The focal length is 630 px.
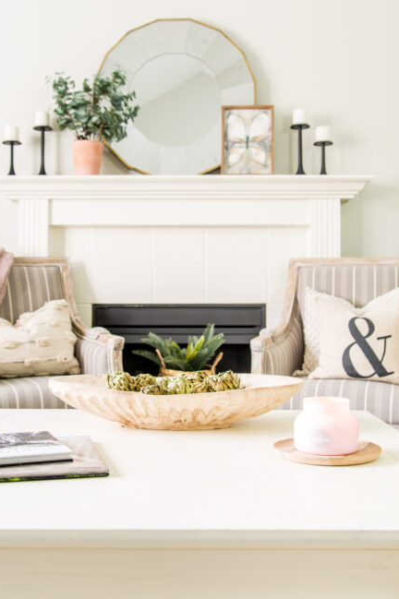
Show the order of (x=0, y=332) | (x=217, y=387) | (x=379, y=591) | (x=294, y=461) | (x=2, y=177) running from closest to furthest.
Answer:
(x=379, y=591) < (x=294, y=461) < (x=217, y=387) < (x=0, y=332) < (x=2, y=177)

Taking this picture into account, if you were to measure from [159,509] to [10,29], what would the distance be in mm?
2974

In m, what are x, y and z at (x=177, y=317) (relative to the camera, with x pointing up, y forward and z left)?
(-0.08, 3.00, 0.10)

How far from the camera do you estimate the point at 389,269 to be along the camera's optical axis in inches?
104

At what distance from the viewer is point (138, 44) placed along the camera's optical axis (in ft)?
10.1

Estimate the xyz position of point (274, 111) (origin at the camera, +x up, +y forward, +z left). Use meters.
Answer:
(0.93, 3.12, -0.37)

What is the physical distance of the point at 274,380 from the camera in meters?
1.44

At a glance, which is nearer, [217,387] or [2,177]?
[217,387]

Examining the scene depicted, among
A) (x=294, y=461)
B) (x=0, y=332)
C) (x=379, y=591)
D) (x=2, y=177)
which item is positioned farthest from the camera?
(x=2, y=177)

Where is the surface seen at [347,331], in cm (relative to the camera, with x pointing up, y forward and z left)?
(-12, 234, -54)

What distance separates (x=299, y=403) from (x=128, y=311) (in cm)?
121

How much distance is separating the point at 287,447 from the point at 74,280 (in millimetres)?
2089

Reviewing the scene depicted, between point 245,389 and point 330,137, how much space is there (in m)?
2.13

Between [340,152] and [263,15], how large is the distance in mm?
783

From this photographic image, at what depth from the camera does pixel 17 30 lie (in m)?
3.12

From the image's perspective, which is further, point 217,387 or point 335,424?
point 217,387

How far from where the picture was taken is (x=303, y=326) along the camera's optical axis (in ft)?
8.70

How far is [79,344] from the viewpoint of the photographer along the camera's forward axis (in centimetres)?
255

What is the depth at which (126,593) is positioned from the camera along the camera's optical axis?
760mm

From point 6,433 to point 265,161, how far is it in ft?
7.04

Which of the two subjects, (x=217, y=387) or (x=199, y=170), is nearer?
(x=217, y=387)

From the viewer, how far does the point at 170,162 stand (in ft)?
10.1

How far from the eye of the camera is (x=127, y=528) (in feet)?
2.36
